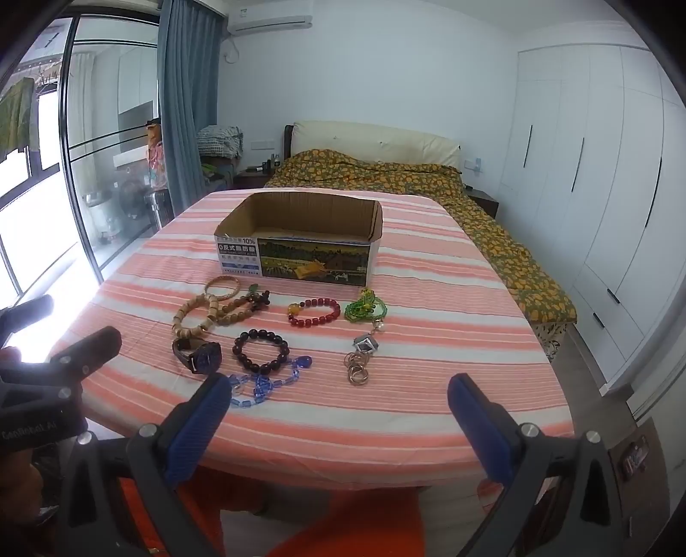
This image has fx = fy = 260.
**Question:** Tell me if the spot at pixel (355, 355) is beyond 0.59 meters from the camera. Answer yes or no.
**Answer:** no

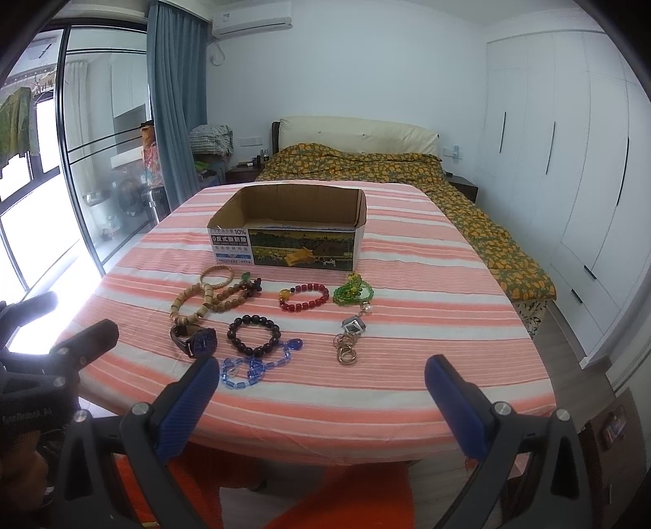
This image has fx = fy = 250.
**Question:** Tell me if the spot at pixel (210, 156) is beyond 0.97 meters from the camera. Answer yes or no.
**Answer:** yes

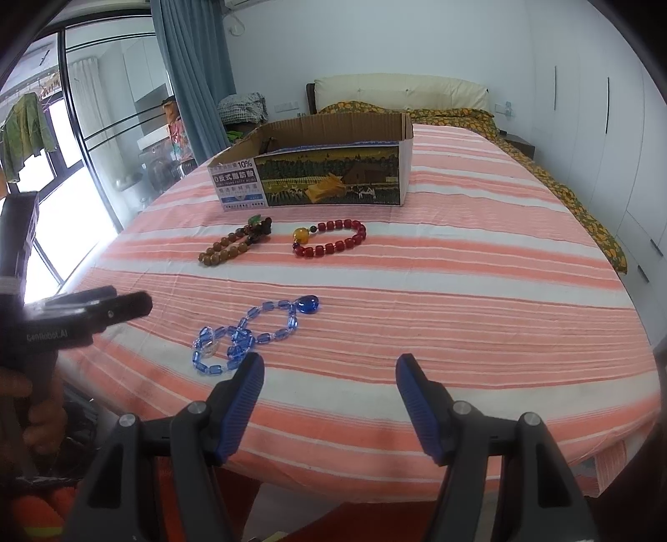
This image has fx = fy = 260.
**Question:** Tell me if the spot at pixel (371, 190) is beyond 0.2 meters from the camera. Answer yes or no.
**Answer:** yes

